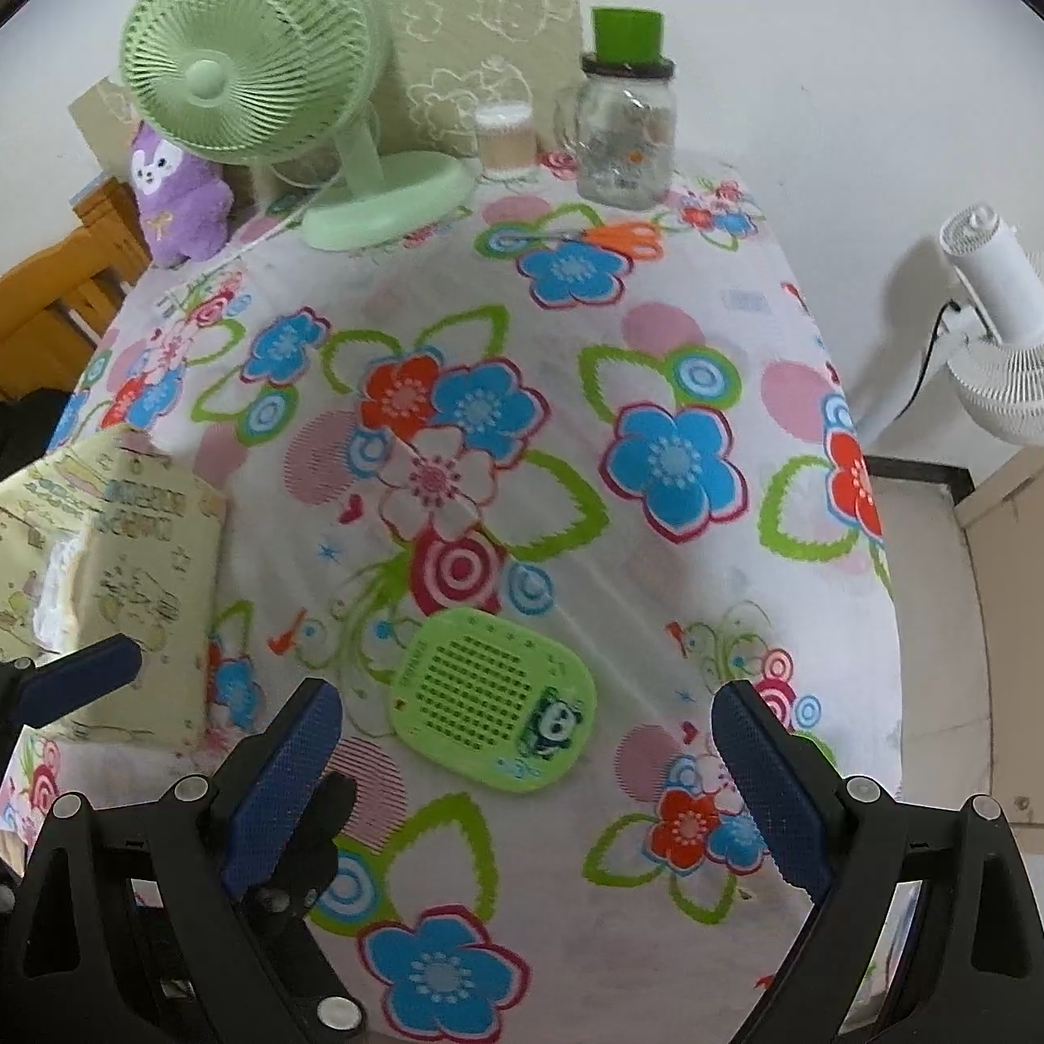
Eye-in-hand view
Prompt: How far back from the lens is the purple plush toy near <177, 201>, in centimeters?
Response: About 32.4 centimeters from the camera.

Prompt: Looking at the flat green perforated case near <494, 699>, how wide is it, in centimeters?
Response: Probably around 9.2 centimeters.

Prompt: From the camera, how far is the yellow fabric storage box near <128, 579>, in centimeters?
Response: The yellow fabric storage box near <128, 579> sits about 17.3 centimeters away.

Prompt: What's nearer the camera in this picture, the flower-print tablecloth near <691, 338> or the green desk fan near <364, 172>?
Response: The closer one is the flower-print tablecloth.

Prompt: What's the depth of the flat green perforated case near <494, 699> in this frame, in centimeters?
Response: Maybe 21.2 centimeters.

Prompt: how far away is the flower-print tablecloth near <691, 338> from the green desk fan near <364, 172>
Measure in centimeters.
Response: About 33.0 centimeters, straight-line.

